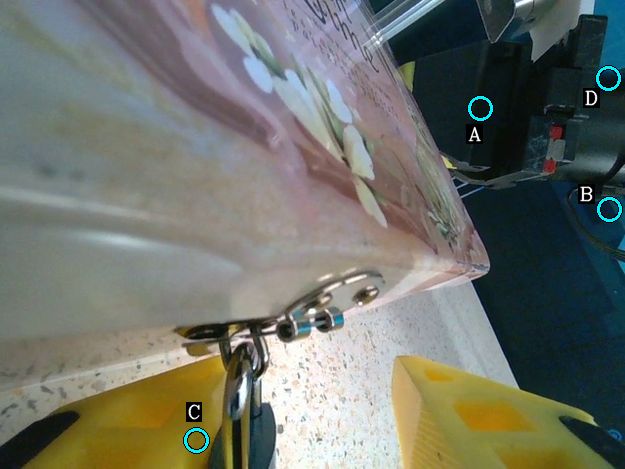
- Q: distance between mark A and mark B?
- about 21.4 inches
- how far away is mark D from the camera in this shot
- about 7.0 inches
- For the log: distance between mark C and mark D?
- about 8.9 inches
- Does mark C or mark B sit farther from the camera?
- mark B
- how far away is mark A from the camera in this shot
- about 7.2 inches
